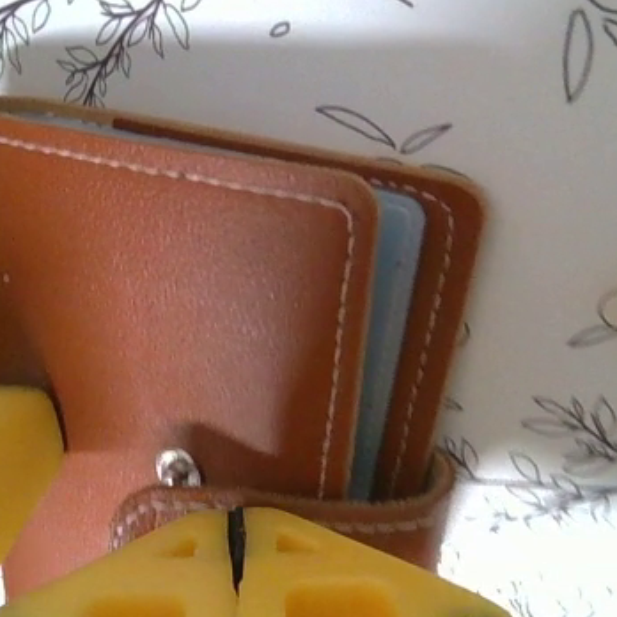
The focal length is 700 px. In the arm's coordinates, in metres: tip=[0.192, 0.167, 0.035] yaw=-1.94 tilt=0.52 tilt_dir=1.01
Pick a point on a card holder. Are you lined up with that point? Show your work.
Card holder: pixel (179, 281)
Going straight down, the gripper lands at: (267, 502)
Error right in the picture: about -0.013 m
Error up in the picture: about 0.033 m
Picture right, in the arm's axes = (cos(yaw), sin(yaw)) = (cos(-1.94), sin(-1.94)) = (-0.361, -0.933)
Picture up, in the arm's axes = (-sin(yaw), cos(yaw)) = (0.933, -0.361)
Move = error right * picture right + error up * picture up = -0.013 * (-0.361, -0.933) + 0.033 * (0.933, -0.361) = (0.035, 0.000) m
New position = tip + move = (0.192, 0.167) + (0.035, 0.000) = (0.227, 0.167) m
Distance to move = sqrt(0.035^2 + 0.000^2) = 0.035 m
Lined up (within 0.02 m)? 0.035 >= 0.02, so no
